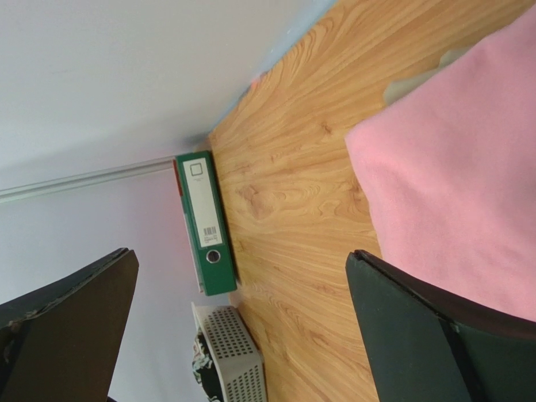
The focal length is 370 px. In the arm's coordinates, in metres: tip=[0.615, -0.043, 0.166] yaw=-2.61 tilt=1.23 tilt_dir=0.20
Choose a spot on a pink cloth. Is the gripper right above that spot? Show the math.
Pink cloth: pixel (498, 163)
Spot straight below the gripper: (506, 183)
Offset right in the image ≈ 0.002 m
Offset up in the image ≈ 0.015 m
Image right, in the arm's axes = (cos(yaw), sin(yaw)) = (cos(-2.61), sin(-2.61)) = (-0.862, -0.507)
Image up, in the arm's axes = (-sin(yaw), cos(yaw)) = (0.507, -0.862)
Move = offset right × image right + offset up × image up = 0.002 × (-0.862, -0.507) + 0.015 × (0.507, -0.862) = (0.006, -0.014) m
Target = tip + move = (0.615, -0.043) + (0.006, -0.014) = (0.621, -0.057) m
Distance to move = √(0.006² + (-0.014)²) = 0.015 m
Lined up (within 0.02 m)? 0.015 < 0.02, so yes
